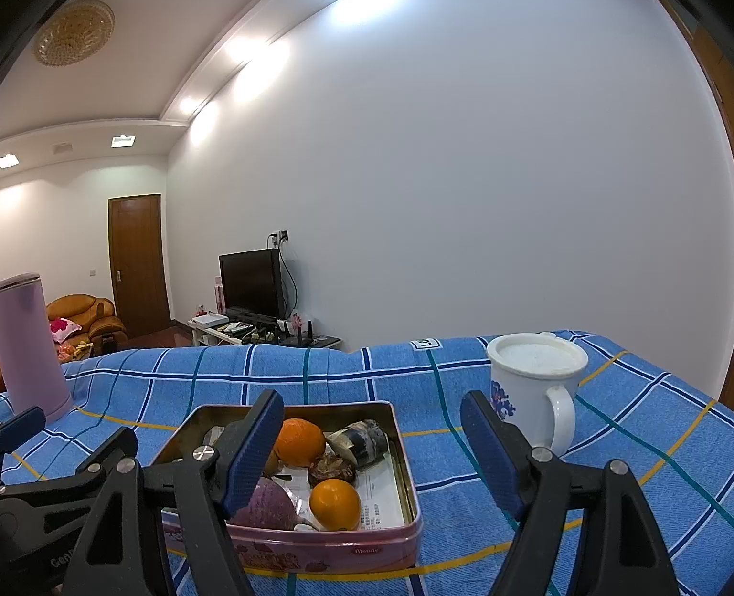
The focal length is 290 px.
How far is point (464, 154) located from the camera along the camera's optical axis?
110.3 cm

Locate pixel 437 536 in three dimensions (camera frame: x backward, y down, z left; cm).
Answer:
(-15.0, 16.4, -4.9)

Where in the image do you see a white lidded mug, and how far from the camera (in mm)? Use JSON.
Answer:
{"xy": [535, 389], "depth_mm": 198}

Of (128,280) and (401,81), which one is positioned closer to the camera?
(401,81)

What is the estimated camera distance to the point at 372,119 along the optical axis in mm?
1337

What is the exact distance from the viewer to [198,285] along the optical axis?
291.8 cm

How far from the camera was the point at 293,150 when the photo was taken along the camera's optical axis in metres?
1.711

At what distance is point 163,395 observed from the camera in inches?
12.30

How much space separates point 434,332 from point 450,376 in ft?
3.386

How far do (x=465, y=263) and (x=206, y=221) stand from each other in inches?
101.80

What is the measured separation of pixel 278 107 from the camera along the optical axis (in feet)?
5.773

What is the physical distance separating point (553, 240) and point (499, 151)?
0.421 metres

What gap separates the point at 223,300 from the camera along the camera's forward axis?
2.297 meters

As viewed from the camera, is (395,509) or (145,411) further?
(145,411)

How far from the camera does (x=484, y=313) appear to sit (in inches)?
46.12

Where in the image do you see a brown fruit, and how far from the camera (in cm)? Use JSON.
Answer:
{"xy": [333, 468], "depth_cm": 20.1}

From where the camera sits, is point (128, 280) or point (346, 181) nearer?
point (346, 181)

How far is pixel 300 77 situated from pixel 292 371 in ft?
6.901

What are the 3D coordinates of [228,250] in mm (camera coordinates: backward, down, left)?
(-2362, -433, 1211)
